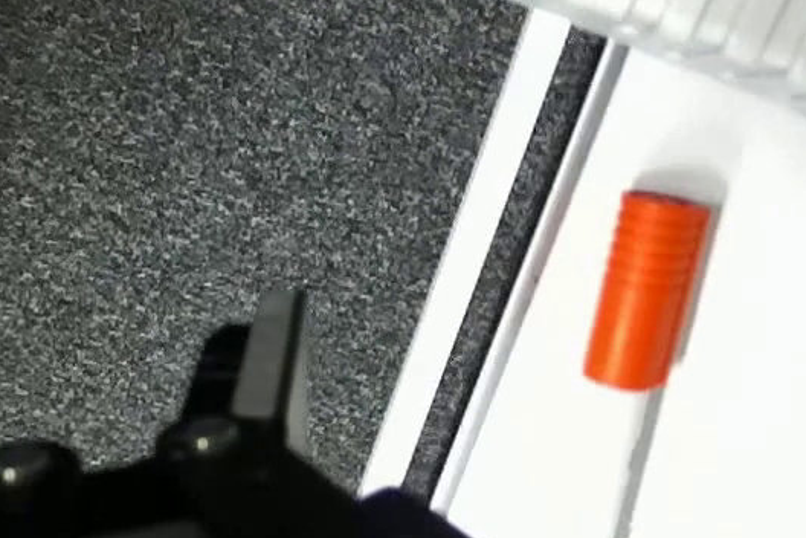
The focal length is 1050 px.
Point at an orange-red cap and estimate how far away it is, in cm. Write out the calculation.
Location: (660, 223)
Opposite edges: (624, 389), (670, 197)
Apparent span = √((670 − 624)² + (389 − 197)²) = 197 px
Real span ≈ 4.3 cm
Distance = focal length × real span ÷ apparent span = 1050 × 4.3 ÷ 197 = 22.9 cm
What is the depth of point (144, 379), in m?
0.967
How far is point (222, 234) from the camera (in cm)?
92.6
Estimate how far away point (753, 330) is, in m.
0.229
